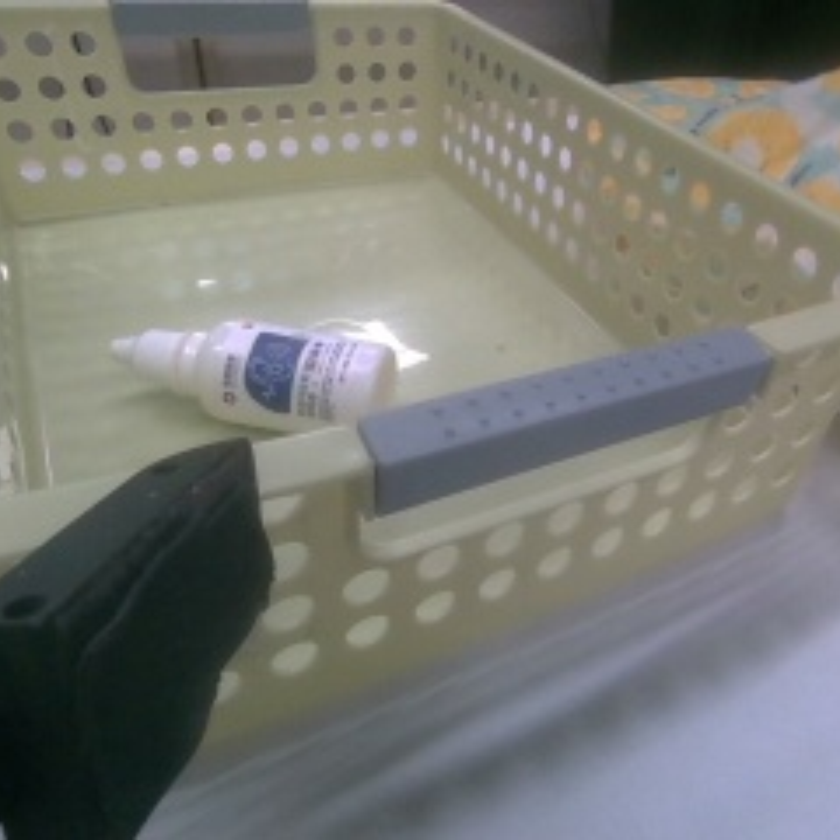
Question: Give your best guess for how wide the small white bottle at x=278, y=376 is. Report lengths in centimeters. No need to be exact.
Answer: 3

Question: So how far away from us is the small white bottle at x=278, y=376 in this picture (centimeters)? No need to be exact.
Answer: 22

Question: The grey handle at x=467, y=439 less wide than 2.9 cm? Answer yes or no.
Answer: yes

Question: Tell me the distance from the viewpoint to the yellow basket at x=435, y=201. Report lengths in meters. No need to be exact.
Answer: 0.37

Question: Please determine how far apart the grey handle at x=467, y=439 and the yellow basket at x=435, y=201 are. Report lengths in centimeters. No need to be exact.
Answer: 28

